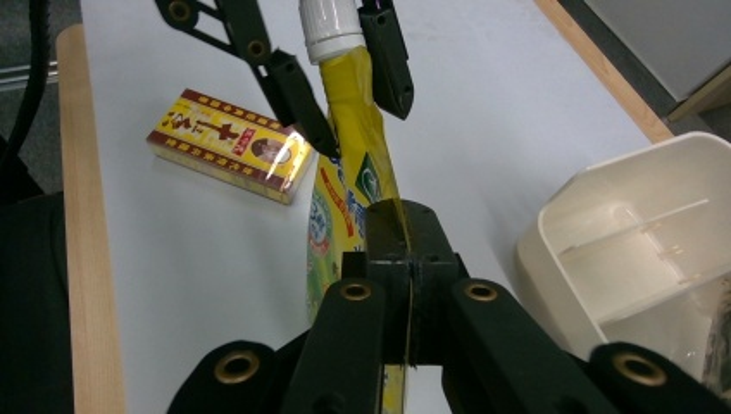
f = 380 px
Please compute the straight-line distance between the spot at pixel (128, 94) and the spot at pixel (678, 190).
A: 676 millimetres B: 463 millimetres
=> B: 463 millimetres
How far is the spot at pixel (714, 116) from where the picture was taken?
A: 1313 millimetres B: 2010 millimetres
=> A: 1313 millimetres
For this image, determine the depth of the spot at pixel (528, 52).
A: 876 millimetres B: 419 millimetres
=> B: 419 millimetres
Camera distance of the spot at pixel (114, 237)?
A: 968 millimetres B: 272 millimetres C: 513 millimetres
=> B: 272 millimetres
Depth-wise, the spot at pixel (223, 275) or the spot at pixel (128, 94): which comes first?
A: the spot at pixel (128, 94) B: the spot at pixel (223, 275)
=> B: the spot at pixel (223, 275)
